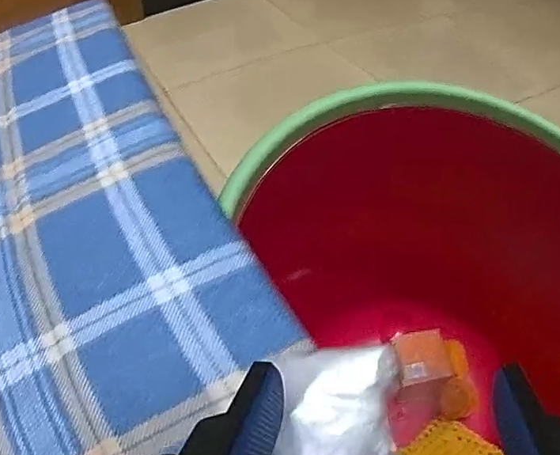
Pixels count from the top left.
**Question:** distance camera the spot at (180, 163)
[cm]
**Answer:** 21.1

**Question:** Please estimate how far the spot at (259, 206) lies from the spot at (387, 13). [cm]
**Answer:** 147.7

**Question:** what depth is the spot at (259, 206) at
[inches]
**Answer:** 9.6

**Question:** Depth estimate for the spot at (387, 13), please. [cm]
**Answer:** 149.3

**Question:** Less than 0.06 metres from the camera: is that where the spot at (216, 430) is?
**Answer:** No

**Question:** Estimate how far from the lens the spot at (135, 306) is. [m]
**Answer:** 0.167

